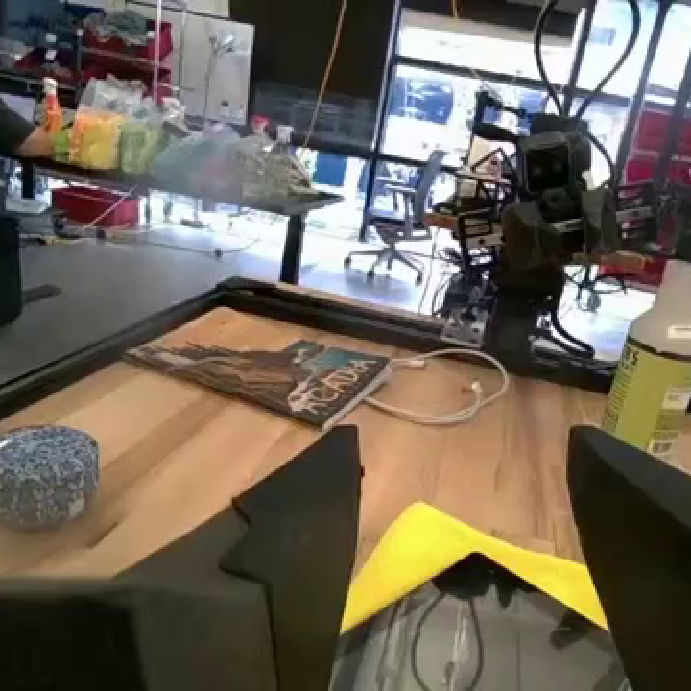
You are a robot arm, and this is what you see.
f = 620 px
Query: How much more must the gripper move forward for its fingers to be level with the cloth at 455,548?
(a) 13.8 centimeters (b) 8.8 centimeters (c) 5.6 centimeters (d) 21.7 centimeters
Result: (d) 21.7 centimeters
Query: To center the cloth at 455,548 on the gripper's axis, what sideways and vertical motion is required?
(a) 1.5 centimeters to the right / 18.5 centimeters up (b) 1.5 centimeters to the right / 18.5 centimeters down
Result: (b) 1.5 centimeters to the right / 18.5 centimeters down
